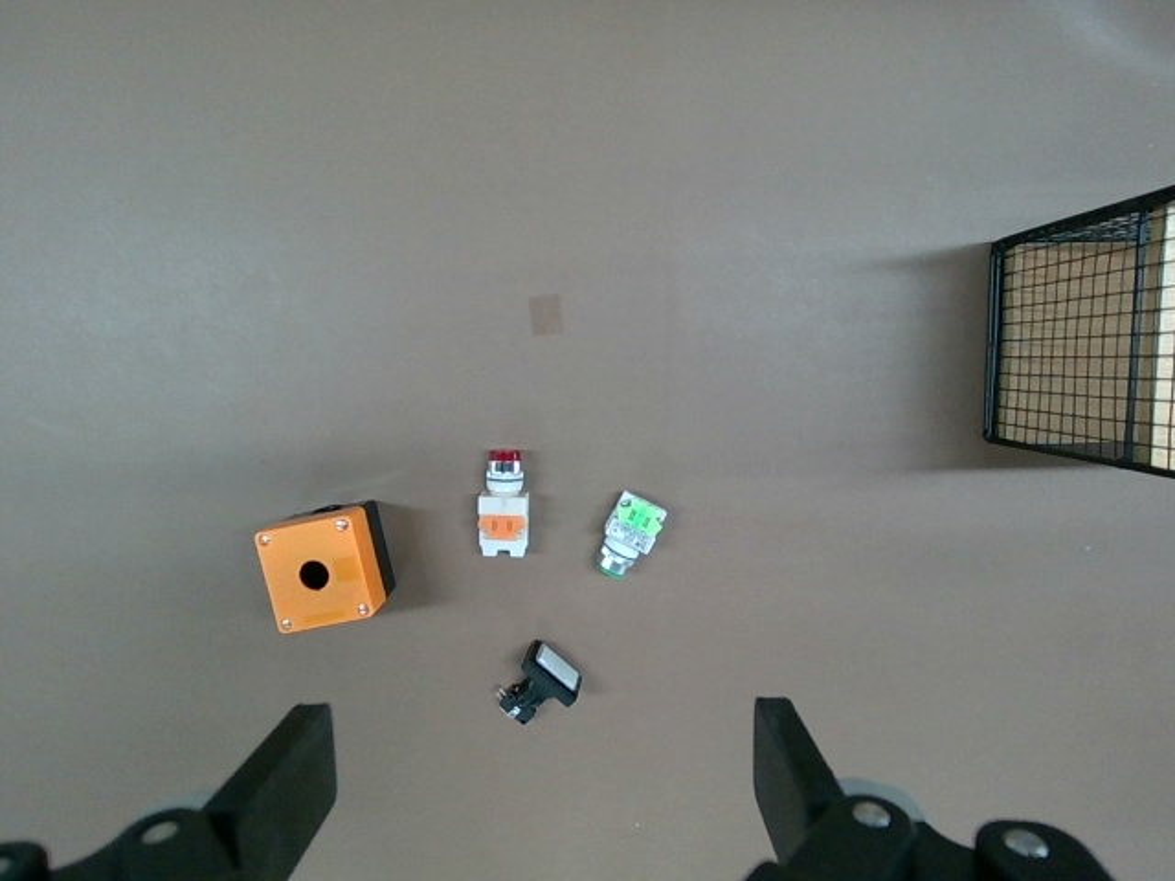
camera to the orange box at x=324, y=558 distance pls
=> 51.0 cm
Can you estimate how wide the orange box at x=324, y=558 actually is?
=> 8.9 cm
